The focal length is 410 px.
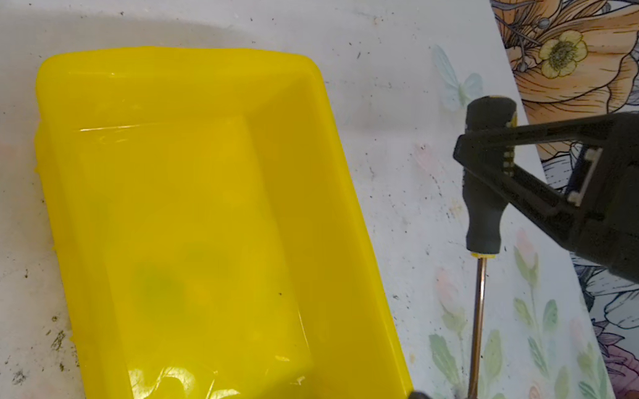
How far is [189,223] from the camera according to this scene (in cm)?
26.6

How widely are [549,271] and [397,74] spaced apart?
0.316 meters

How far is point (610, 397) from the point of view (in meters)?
0.655

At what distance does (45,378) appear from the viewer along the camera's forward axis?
7.45 inches

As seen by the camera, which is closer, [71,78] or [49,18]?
[71,78]

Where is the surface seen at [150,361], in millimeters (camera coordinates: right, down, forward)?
(-99, 90, 230)

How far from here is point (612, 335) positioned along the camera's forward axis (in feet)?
2.391

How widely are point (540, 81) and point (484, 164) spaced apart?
0.553 metres

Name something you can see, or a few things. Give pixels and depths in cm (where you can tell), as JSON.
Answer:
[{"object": "bin", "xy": [63, 224]}, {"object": "thin shaft", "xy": [477, 329], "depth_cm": 37.9}]

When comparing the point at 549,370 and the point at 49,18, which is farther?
the point at 549,370

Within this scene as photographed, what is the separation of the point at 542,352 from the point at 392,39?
37.0 cm

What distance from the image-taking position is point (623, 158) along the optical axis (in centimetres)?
23.8

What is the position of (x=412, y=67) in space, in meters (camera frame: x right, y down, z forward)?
(0.098, -0.143, 0.522)

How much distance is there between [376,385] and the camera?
0.923ft

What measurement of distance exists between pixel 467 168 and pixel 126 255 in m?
0.215

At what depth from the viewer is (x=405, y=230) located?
1.442 feet

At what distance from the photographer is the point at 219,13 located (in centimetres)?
33.2

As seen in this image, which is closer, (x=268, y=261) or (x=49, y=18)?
(x=49, y=18)
